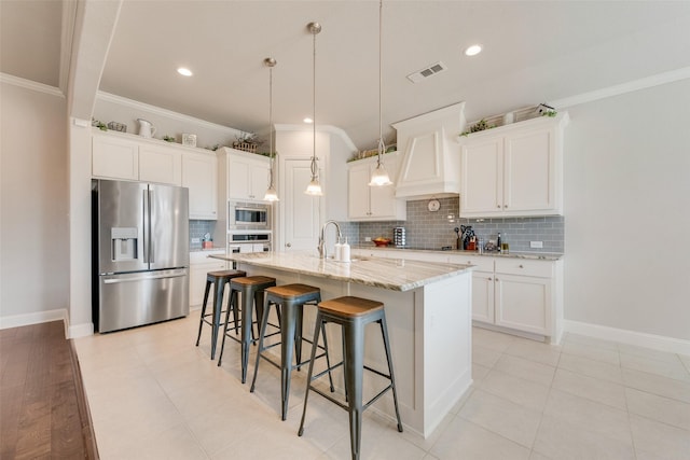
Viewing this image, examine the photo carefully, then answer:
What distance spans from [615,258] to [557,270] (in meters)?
0.62

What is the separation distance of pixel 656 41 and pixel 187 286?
18.6 feet

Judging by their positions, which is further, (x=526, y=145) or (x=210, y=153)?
(x=210, y=153)

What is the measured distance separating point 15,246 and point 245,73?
3.55 m

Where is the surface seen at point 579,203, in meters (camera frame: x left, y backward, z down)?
(-2.69, -3.23, -0.31)

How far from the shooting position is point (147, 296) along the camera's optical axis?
3.48 m

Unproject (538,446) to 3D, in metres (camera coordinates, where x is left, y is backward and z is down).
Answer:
(-1.09, -1.60, 1.23)

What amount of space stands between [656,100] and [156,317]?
6040 millimetres

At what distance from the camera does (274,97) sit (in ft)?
12.5

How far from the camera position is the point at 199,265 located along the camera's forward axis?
4.07m

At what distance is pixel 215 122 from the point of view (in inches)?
186

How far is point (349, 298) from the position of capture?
1.86 m

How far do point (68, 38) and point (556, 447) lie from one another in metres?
4.92

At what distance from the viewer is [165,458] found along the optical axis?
1.52 meters

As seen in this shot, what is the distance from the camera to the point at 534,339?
3119 millimetres

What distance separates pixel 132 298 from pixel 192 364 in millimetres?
1491

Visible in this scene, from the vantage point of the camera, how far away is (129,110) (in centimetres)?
398

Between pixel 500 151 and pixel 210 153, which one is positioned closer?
pixel 500 151

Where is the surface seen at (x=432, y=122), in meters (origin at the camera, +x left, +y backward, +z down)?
(-1.25, -4.02, -1.53)

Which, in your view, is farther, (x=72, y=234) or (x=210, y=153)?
(x=210, y=153)

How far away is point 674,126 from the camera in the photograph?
2764 millimetres

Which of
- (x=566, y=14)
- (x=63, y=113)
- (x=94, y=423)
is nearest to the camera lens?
(x=94, y=423)

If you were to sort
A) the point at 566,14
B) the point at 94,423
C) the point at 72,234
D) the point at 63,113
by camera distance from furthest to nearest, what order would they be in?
the point at 63,113, the point at 72,234, the point at 566,14, the point at 94,423
